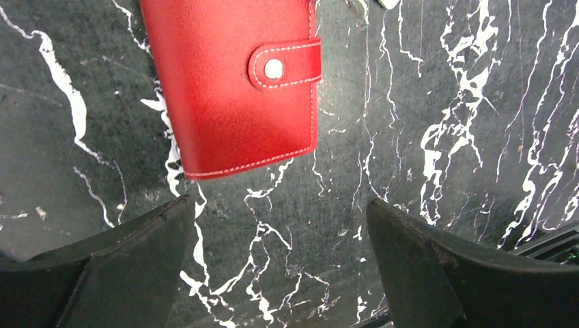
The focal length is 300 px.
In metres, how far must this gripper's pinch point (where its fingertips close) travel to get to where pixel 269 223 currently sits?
0.067

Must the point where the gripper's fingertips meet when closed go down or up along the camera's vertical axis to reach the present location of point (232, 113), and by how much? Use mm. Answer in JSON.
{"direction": "up", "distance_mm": 44}

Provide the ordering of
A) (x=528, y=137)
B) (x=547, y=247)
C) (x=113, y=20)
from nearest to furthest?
(x=113, y=20)
(x=528, y=137)
(x=547, y=247)

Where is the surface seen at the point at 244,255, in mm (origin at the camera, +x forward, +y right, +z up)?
(217, -29, -65)

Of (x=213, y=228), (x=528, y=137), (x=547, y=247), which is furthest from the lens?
(x=547, y=247)

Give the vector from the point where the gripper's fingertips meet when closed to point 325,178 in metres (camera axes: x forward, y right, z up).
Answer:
(0.062, 0.032, 0.010)

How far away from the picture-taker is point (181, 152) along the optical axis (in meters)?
0.151

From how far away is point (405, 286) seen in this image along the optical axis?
0.104m

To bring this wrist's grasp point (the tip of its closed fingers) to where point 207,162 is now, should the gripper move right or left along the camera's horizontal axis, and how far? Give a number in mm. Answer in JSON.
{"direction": "left", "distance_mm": 37}

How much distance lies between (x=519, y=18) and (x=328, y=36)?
15.5 cm

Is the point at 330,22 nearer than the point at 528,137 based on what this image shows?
Yes

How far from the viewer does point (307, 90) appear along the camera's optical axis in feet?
0.506

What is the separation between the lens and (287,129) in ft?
0.527

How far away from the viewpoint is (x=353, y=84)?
0.610 feet

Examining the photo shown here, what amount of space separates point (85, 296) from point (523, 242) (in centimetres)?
47.6

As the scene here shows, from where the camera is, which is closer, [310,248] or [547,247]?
[310,248]

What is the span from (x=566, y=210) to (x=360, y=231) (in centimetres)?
32.9

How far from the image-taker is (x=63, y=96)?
0.135 metres

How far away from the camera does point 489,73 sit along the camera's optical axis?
0.224m

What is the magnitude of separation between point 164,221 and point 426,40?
0.190 meters

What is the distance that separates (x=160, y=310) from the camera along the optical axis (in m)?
0.110

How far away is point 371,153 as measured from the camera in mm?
217

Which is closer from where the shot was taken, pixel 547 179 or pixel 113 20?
pixel 113 20

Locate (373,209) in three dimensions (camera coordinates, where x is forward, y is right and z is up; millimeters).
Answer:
(142, 43, -20)

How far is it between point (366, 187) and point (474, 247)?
0.489 feet

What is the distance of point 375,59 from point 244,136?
0.099 m

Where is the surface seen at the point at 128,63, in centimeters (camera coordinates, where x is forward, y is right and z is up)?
(13.8, -7.4, 4.9)
